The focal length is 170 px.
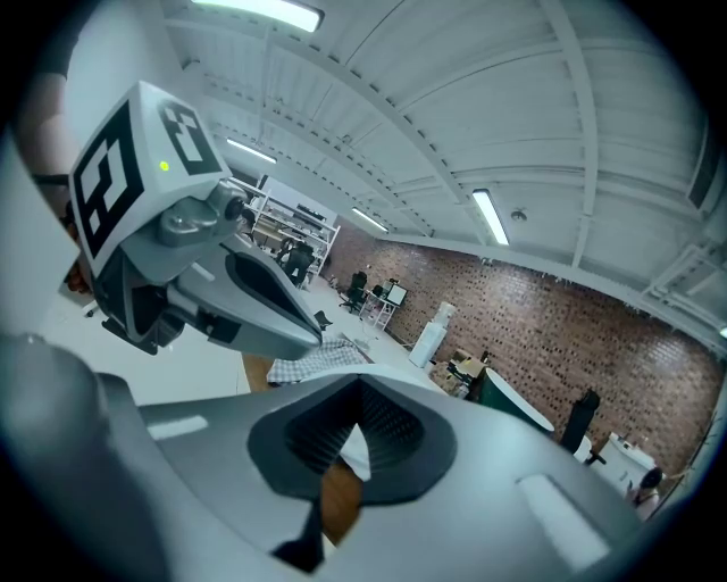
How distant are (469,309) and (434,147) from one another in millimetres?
2766

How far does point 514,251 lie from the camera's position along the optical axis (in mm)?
2571

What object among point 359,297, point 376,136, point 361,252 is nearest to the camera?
point 376,136

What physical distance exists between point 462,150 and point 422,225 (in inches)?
93.17

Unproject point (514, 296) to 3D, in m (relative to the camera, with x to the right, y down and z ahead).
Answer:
(2.619, 0.203, 2.382)

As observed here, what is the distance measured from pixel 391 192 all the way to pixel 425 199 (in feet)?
2.494

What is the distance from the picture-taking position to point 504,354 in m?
2.189

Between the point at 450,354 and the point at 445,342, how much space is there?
0.772 ft

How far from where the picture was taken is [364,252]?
6240mm

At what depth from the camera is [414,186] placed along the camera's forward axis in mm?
2910

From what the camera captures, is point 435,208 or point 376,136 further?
point 435,208

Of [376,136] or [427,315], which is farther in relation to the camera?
[427,315]

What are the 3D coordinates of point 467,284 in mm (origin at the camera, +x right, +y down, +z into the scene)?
(2113, 8, 3117)

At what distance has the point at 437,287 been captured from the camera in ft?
11.856

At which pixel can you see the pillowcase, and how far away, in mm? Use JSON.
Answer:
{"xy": [311, 360], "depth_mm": 555}

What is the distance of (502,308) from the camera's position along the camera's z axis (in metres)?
2.473

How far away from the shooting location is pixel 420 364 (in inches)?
112.59

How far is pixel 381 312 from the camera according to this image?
4.030m
